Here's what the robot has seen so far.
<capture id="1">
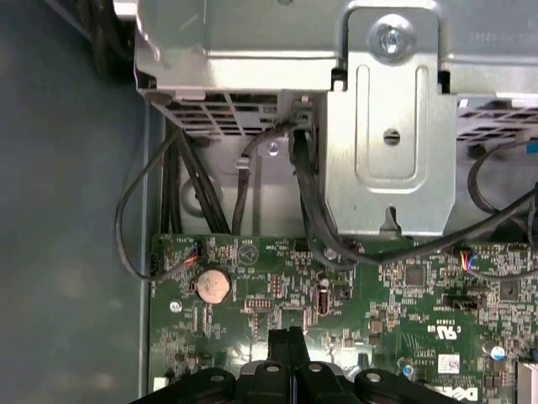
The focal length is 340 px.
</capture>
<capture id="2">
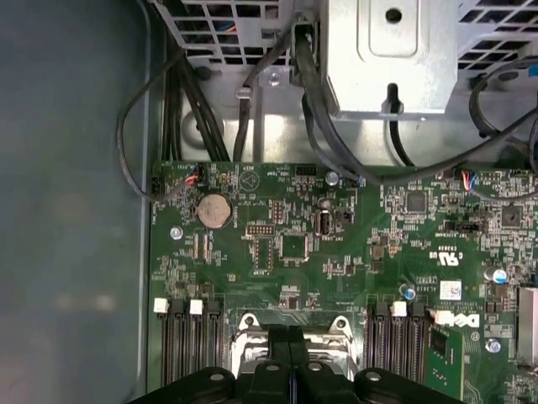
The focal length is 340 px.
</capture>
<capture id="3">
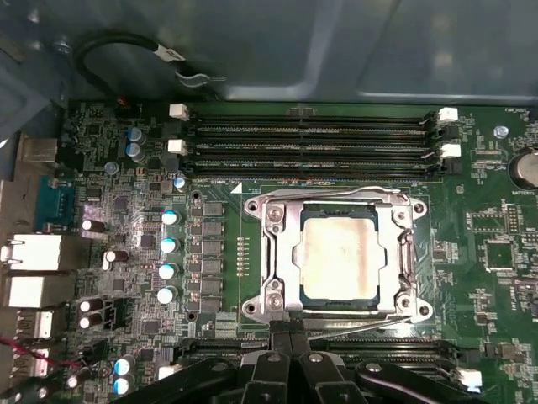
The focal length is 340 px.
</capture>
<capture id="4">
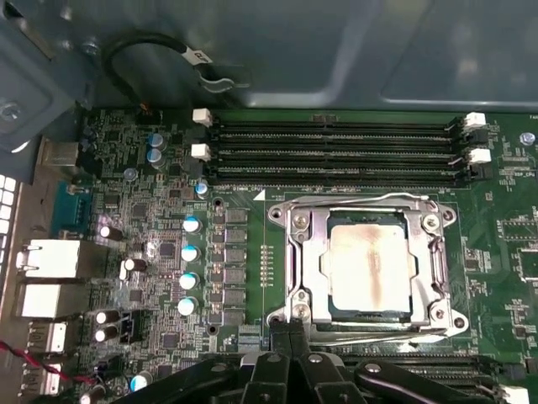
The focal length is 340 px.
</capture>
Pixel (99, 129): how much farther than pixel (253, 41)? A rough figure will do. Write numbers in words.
Forty-five millimetres
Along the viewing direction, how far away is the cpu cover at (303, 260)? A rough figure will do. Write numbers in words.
One hundred seventy-one millimetres
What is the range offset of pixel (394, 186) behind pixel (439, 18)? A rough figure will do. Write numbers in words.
Fifty-five millimetres
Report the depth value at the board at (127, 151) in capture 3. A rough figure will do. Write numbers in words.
One hundred eighty-four millimetres
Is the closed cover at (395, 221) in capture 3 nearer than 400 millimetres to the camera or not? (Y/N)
Y
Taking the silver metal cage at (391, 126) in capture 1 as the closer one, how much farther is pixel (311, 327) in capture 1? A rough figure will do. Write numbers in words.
Eighty-one millimetres
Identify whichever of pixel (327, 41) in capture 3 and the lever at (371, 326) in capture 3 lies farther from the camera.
The lever at (371, 326) in capture 3
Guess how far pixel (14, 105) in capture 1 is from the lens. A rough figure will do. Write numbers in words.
Ninety-nine millimetres
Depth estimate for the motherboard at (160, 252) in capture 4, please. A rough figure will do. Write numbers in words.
One hundred seventy-seven millimetres
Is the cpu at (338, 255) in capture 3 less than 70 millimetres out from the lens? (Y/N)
N
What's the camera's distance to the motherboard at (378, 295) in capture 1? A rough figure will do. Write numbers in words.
Two hundred three millimetres
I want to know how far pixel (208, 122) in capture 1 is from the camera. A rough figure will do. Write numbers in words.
One hundred eighty millimetres
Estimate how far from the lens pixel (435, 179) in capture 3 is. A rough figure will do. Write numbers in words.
One hundred ninety-one millimetres
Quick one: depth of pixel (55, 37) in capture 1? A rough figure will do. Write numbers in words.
One hundred seventeen millimetres
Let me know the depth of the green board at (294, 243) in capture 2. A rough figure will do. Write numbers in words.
Two hundred four millimetres
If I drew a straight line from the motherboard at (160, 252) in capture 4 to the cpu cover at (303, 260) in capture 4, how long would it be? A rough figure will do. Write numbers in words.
Seventy-six millimetres
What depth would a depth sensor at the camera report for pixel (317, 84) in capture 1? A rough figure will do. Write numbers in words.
One hundred twenty-five millimetres
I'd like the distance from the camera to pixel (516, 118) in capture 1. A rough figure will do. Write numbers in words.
One hundred fifty-five millimetres
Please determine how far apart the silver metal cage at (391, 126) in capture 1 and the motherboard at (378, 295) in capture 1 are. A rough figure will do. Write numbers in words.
One hundred eighteen millimetres
